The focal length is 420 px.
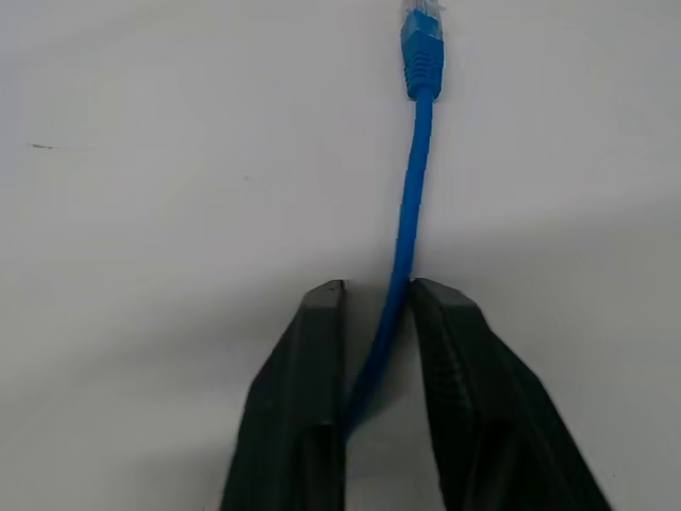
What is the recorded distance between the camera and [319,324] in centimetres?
7.3

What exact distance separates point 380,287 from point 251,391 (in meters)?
0.043

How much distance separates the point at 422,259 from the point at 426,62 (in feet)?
0.166

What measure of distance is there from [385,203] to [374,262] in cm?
1.5

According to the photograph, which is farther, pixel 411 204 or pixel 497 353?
pixel 411 204

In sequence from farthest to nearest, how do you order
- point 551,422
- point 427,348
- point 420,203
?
point 420,203, point 427,348, point 551,422

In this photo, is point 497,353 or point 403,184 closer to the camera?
point 497,353

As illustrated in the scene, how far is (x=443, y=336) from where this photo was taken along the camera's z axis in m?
0.072

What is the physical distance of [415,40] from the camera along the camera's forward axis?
0.108 meters

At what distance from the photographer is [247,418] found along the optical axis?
0.064 metres

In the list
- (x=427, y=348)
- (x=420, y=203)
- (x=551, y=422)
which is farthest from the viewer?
(x=420, y=203)

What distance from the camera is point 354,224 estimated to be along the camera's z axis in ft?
0.341

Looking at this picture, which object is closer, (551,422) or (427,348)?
(551,422)

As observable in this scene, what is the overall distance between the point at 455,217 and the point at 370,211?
21 mm

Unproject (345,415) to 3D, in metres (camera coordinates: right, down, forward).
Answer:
(0.002, 0.034, 0.088)

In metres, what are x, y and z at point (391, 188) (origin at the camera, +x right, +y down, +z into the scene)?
(0.014, -0.017, 0.106)

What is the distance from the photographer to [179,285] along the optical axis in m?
0.102

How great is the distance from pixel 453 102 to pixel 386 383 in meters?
0.075

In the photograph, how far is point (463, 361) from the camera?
0.066m

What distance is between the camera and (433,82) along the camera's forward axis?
106 mm

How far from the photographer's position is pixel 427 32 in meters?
0.109

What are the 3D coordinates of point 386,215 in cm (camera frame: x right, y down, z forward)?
(1.3, -1.0, 10.4)

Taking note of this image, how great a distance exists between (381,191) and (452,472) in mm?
65
